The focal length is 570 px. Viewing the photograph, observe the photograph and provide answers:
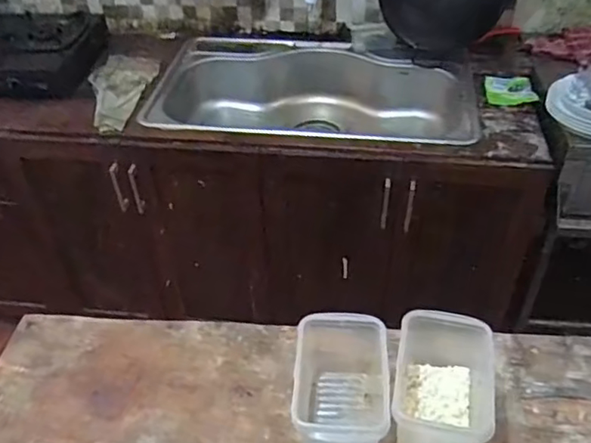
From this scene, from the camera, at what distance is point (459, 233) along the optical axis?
140.5 cm

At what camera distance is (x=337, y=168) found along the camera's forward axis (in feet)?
4.456

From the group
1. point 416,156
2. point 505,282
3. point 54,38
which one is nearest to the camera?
point 416,156

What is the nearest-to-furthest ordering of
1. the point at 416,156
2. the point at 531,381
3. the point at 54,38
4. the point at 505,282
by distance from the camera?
the point at 531,381 < the point at 416,156 < the point at 505,282 < the point at 54,38

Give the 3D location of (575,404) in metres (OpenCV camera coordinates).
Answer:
(0.344, 0.224, 0.704)

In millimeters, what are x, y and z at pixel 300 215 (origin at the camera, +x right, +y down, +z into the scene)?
(13, -17, 1476)

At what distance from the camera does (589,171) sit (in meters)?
1.281

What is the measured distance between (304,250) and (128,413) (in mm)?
866

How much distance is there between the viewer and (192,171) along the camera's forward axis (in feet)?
4.717

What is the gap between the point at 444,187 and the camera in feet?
4.389

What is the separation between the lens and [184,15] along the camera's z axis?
69.11 inches

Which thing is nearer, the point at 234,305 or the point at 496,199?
the point at 496,199

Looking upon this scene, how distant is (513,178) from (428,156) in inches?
8.03

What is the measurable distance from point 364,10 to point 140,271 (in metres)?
0.997

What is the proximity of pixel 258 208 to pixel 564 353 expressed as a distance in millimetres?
891

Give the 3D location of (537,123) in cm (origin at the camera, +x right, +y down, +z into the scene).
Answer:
(56.2, -22.7, 133.0)

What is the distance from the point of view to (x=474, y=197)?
1.347 metres

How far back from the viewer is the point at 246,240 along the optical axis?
1.563 metres

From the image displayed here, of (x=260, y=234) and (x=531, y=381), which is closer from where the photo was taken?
(x=531, y=381)

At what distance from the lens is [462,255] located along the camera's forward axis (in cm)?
143.1

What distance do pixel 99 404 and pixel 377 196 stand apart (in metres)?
0.816

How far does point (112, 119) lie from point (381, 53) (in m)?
0.789

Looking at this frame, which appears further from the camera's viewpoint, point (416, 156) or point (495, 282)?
point (495, 282)
